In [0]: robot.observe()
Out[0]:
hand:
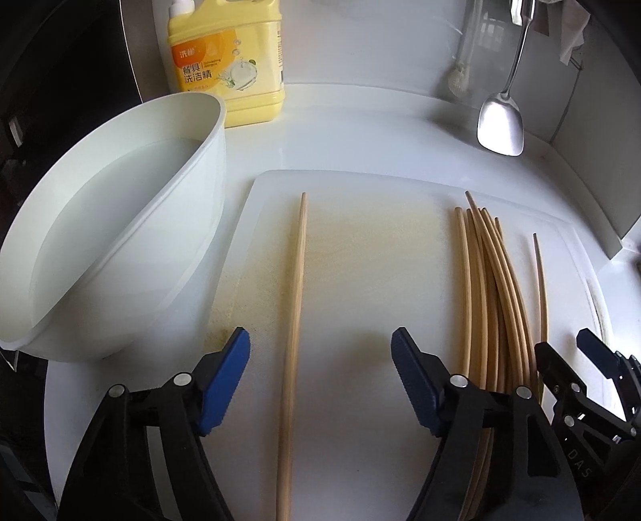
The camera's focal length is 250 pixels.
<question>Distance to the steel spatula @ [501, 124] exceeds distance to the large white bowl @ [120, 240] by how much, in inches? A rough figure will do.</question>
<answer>6 in.</answer>
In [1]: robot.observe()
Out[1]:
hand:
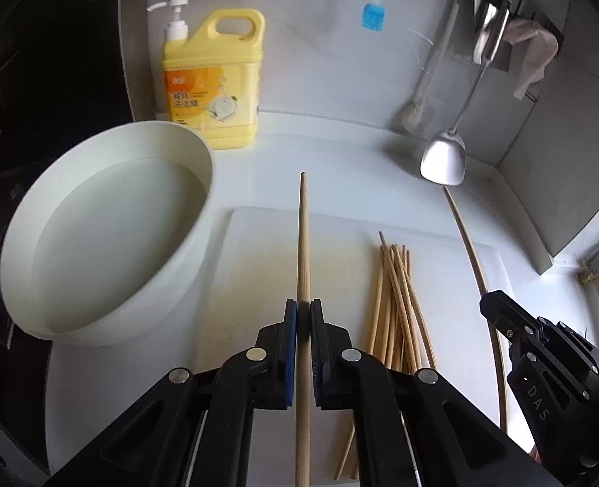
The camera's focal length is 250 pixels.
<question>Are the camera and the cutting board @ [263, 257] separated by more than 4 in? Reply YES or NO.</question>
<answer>YES.</answer>
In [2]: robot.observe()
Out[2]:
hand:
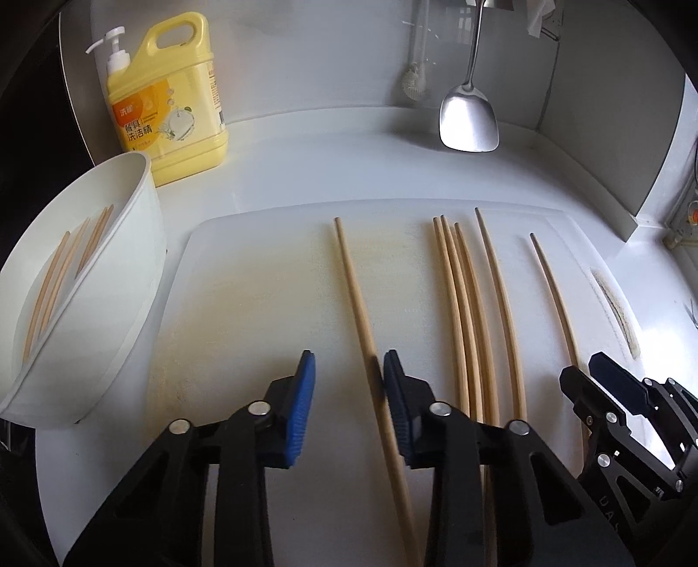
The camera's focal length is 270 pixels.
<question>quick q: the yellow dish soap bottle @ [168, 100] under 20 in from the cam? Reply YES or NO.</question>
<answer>YES.</answer>
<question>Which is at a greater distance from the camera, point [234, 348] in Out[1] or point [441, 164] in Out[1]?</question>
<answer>Point [441, 164] in Out[1].</answer>
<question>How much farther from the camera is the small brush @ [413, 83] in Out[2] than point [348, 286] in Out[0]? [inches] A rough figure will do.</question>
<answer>6 in.</answer>
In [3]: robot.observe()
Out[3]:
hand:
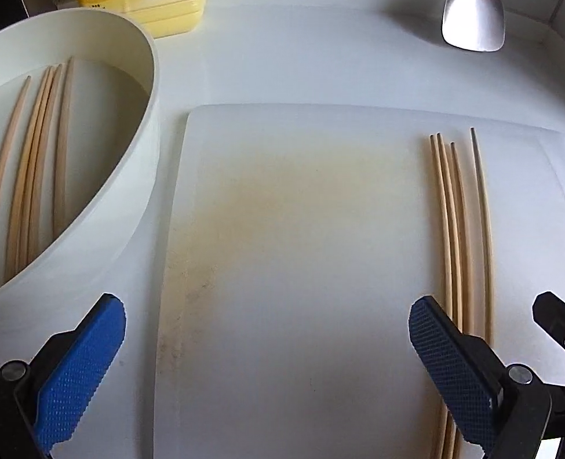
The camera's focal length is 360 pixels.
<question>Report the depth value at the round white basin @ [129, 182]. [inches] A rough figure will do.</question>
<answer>7 in.</answer>
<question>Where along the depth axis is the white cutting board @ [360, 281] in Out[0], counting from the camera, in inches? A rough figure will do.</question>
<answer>6 in.</answer>
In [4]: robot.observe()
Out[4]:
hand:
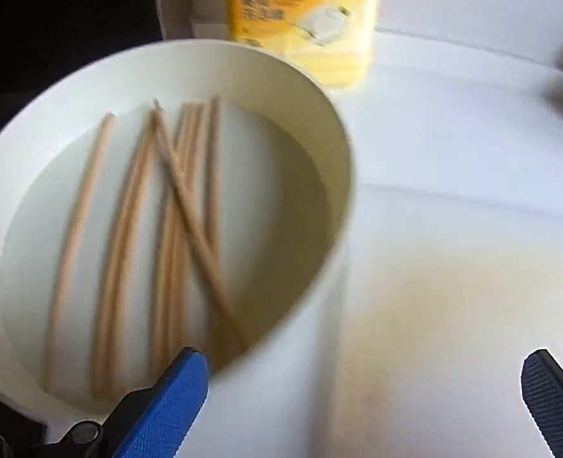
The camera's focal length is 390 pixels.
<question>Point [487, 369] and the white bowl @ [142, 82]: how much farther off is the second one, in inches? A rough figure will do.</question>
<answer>4 in.</answer>
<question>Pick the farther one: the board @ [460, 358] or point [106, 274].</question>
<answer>Point [106, 274].</answer>
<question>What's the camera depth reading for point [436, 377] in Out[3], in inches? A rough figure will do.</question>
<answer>4 in.</answer>
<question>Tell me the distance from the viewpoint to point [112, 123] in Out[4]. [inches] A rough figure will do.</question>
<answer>13 in.</answer>
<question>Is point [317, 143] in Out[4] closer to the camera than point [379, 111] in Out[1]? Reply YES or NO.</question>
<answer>YES.</answer>
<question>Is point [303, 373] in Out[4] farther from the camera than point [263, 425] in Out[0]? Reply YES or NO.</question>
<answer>YES.</answer>
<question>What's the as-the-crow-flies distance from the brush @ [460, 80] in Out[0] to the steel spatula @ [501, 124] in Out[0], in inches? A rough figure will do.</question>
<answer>4 in.</answer>
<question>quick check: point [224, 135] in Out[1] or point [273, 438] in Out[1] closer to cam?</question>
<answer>Point [273, 438] in Out[1].</answer>
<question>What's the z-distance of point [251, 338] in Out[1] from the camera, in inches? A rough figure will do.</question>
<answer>8 in.</answer>
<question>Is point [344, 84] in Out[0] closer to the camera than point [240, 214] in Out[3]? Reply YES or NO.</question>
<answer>NO.</answer>
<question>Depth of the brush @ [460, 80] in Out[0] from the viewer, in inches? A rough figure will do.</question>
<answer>10 in.</answer>
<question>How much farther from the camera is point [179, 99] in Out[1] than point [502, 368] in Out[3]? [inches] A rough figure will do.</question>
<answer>8 in.</answer>
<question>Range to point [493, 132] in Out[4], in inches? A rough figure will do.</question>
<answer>13 in.</answer>
